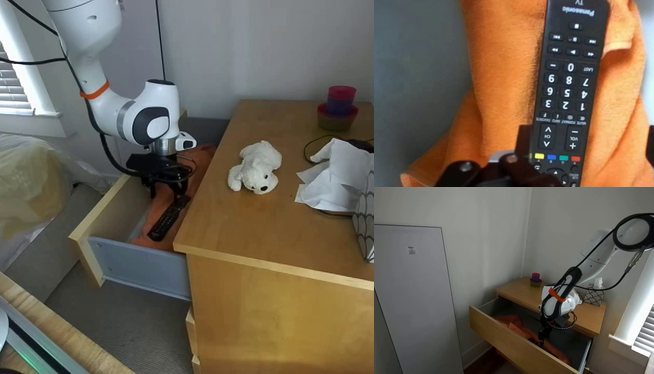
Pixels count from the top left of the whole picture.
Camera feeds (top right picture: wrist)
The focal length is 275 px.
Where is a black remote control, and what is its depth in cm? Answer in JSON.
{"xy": [571, 86], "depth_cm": 22.4}
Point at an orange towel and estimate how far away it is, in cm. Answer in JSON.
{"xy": [498, 67], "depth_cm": 20.3}
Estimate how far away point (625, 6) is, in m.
0.216
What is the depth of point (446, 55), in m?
0.258
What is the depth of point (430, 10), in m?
0.247
